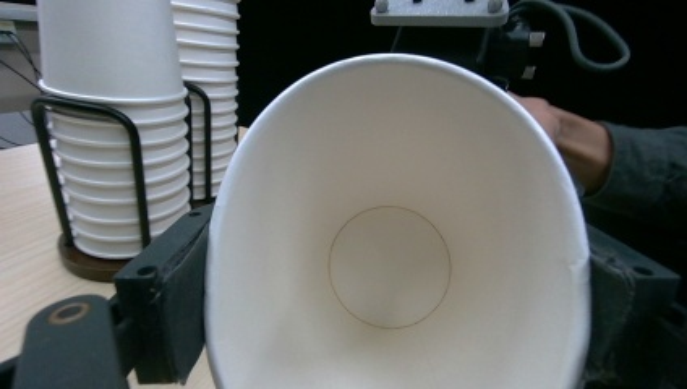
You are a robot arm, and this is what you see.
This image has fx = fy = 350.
**Question:** What's the distance to the cup near (389, 243) from the camera position? Measure in centimeters. Number only.
**Answer:** 13.5

**Question:** For this image, determine the depth of pixel (600, 316). Measure in centimeters. Number only.
**Answer:** 6.6

**Question:** How far away does pixel (0, 192) sit from the point where this was shot? Measure in centimeters. Number only.
**Answer:** 34.6

**Question:** Estimate how far from the lens pixel (452, 41) is. Measure in centimeters. Number only.
**Answer:** 15.7

**Question:** Please verify whether the lens is less than 6 cm from pixel (235, 299). Yes or no?
**Answer:** no

**Question:** Let me know the depth of pixel (413, 153). Measure in centimeters. Number only.
**Answer:** 9.8

**Question:** Depth-wise, pixel (454, 240) or pixel (590, 192): which comes first?
**Answer:** pixel (454, 240)

